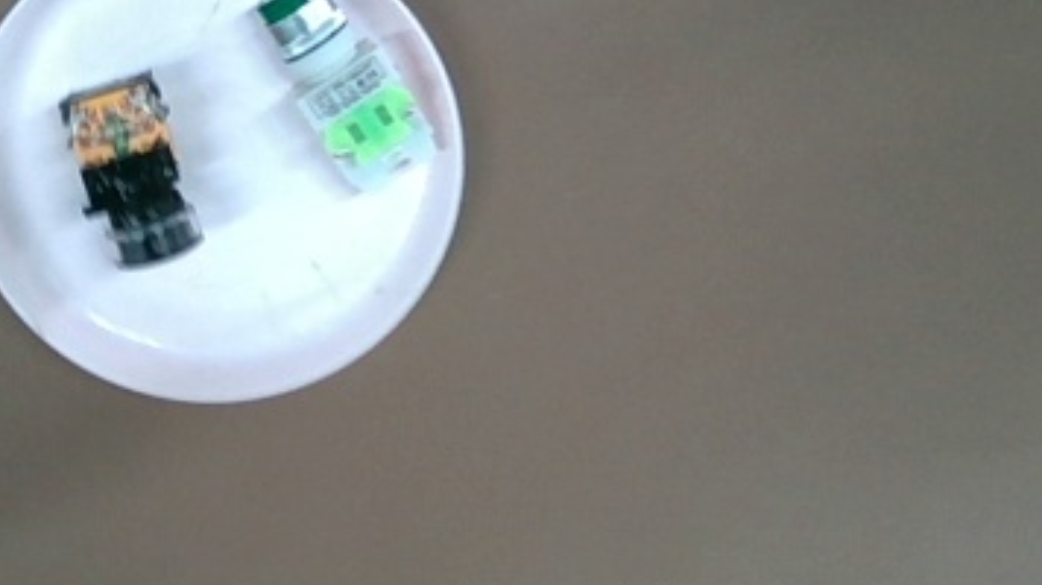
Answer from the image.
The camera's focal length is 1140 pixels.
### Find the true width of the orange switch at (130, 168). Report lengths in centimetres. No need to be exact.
3cm

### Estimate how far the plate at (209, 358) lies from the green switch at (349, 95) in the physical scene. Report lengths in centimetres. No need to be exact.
13cm

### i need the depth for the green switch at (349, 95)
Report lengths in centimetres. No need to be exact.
41cm

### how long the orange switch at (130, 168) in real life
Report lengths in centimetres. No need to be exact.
7cm

